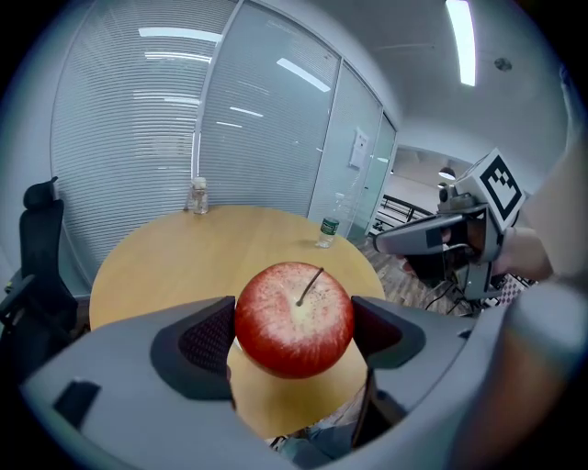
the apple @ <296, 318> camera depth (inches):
2.8
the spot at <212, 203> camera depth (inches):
33.7
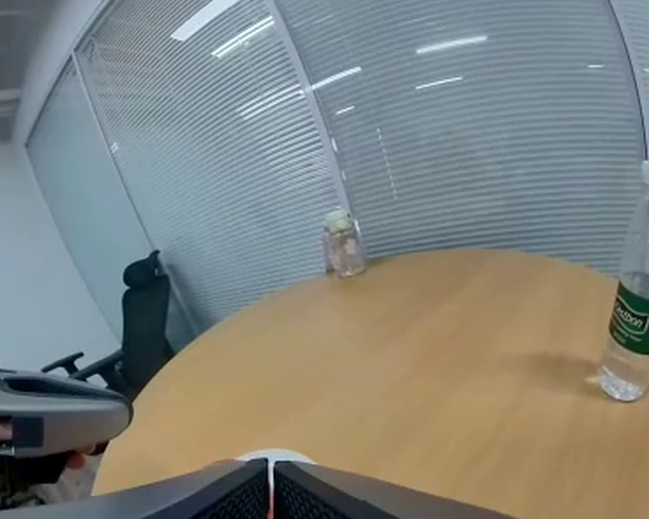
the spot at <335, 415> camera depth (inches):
10.8
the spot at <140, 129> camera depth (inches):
43.0
